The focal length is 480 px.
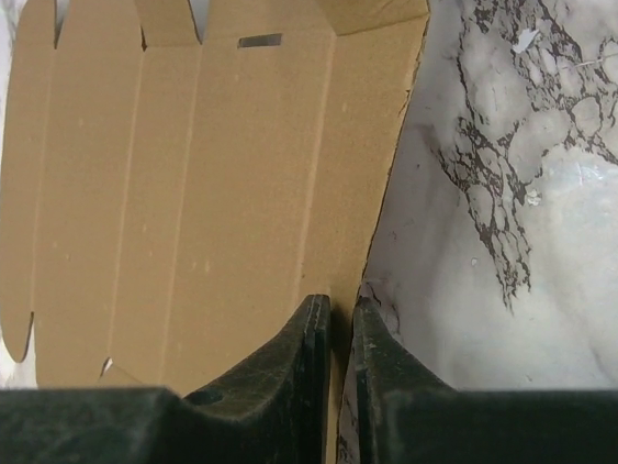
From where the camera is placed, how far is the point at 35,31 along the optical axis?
0.354 meters

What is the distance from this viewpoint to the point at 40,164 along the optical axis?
1.101 ft

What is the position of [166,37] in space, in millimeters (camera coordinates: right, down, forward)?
(-70, -96, 247)

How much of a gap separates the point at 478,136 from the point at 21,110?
33.1cm

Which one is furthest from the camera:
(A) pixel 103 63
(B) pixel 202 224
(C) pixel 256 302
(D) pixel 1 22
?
(D) pixel 1 22

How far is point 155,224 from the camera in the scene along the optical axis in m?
0.248

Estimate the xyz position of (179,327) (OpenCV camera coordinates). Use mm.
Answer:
(-61, 45, 233)

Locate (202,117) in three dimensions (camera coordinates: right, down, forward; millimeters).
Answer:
(-48, -52, 226)

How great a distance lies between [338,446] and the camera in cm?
19.1

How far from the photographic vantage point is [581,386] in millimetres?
141

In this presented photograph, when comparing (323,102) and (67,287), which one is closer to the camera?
(323,102)

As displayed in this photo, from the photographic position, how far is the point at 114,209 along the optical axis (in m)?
0.272

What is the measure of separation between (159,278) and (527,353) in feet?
0.570

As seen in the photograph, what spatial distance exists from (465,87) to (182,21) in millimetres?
141

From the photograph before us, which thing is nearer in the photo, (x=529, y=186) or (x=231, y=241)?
(x=529, y=186)

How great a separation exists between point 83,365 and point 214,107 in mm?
176

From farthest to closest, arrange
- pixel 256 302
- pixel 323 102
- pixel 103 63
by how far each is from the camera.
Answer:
pixel 103 63 > pixel 256 302 > pixel 323 102

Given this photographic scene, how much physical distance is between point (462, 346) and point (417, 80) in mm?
102

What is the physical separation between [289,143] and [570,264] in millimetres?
113

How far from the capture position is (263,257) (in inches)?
7.87

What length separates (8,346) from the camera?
1.174ft

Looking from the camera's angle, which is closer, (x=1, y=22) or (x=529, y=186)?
(x=529, y=186)

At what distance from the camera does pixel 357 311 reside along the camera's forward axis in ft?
0.410
